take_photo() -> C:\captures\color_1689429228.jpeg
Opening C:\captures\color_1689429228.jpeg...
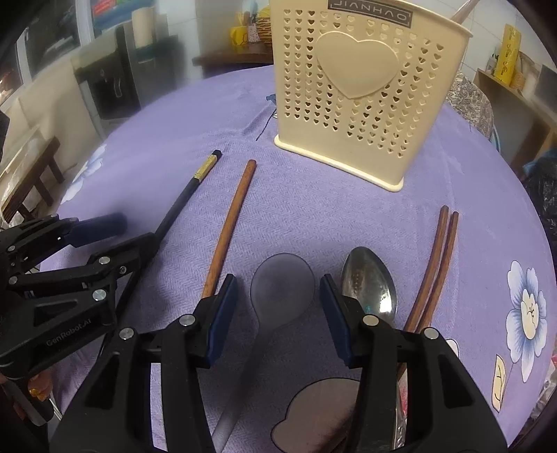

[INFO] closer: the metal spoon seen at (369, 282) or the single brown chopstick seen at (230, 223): metal spoon
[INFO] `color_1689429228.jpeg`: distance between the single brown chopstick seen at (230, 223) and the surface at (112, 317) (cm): 10
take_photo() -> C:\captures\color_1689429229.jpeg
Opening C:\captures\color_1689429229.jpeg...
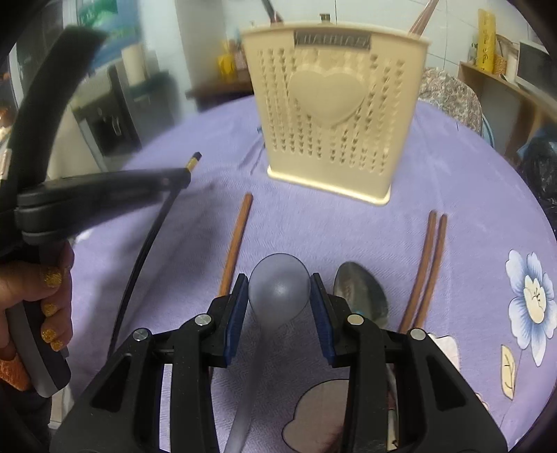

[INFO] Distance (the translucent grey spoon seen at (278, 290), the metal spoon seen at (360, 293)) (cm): 5
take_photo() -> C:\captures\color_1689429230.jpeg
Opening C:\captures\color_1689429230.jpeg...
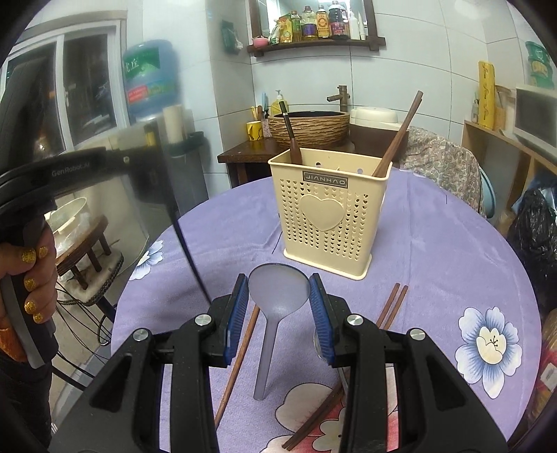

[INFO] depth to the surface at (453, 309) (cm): 20
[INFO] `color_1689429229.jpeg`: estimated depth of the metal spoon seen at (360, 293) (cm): 12
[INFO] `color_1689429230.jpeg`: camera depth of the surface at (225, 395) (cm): 16
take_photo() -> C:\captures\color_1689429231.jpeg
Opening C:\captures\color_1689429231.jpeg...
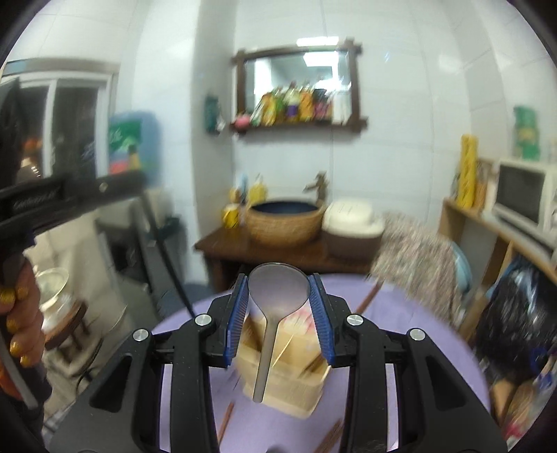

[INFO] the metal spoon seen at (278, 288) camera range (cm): 12
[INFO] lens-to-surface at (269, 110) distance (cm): 103
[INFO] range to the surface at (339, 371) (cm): 33
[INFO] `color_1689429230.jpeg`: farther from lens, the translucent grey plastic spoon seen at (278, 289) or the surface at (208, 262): surface at (208, 262)
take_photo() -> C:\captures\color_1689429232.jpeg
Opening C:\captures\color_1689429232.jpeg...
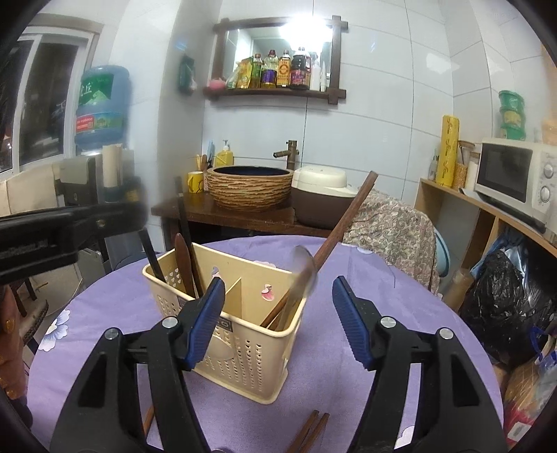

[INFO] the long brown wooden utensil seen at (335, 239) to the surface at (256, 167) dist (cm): 95
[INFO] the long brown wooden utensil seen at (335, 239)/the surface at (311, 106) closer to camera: long brown wooden utensil seen at (335, 239)
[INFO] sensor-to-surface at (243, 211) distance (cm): 80
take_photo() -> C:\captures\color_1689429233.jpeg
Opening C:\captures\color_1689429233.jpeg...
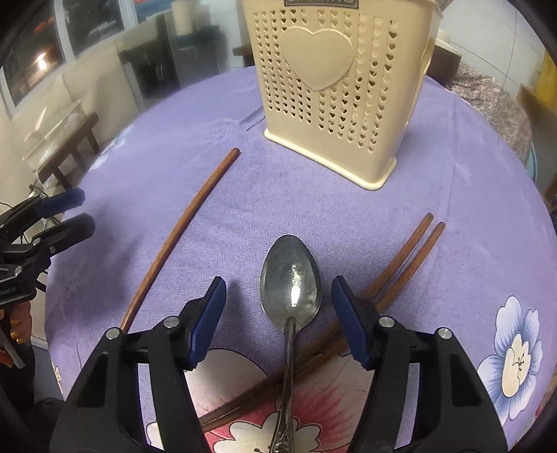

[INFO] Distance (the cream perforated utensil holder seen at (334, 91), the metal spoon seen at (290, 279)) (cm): 13
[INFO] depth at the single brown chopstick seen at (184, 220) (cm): 16
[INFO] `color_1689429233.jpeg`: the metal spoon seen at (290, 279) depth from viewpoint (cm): 12
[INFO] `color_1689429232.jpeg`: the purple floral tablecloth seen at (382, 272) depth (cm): 44
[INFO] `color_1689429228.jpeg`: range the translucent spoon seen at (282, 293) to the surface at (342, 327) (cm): 5
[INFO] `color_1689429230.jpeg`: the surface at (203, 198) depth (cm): 116
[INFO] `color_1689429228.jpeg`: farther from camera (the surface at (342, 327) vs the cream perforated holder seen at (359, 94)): cream perforated holder seen at (359, 94)
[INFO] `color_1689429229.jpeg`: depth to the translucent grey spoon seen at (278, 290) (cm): 12
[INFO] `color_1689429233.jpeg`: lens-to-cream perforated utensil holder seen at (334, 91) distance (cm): 12
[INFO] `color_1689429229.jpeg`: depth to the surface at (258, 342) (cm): 12
